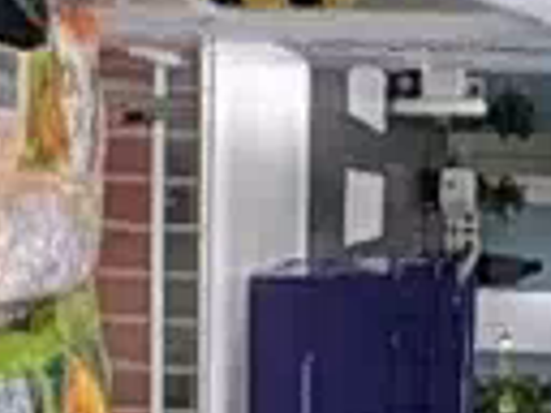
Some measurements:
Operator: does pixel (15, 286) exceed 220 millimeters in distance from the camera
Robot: yes
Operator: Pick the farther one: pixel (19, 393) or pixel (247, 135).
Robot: pixel (247, 135)
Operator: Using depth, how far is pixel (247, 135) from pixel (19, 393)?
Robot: 1012 millimeters
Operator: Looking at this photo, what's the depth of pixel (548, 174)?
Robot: 11423 millimeters
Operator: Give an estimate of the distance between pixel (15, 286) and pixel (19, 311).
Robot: 50 millimeters
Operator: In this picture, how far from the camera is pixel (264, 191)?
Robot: 1500 millimeters
